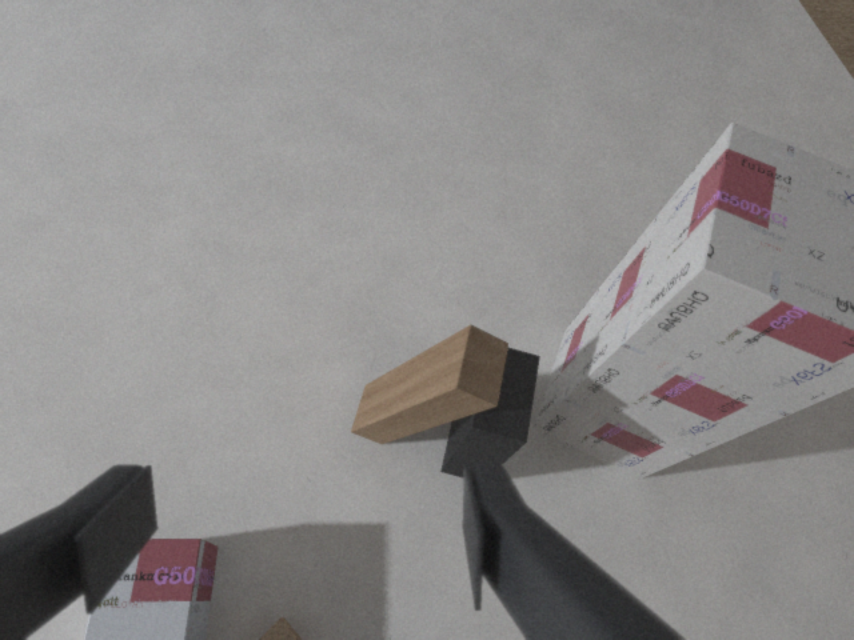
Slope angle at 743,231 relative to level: 0 degrees
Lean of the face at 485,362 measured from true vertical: 68 degrees
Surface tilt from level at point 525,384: 0 degrees
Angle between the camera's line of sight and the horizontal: 62 degrees
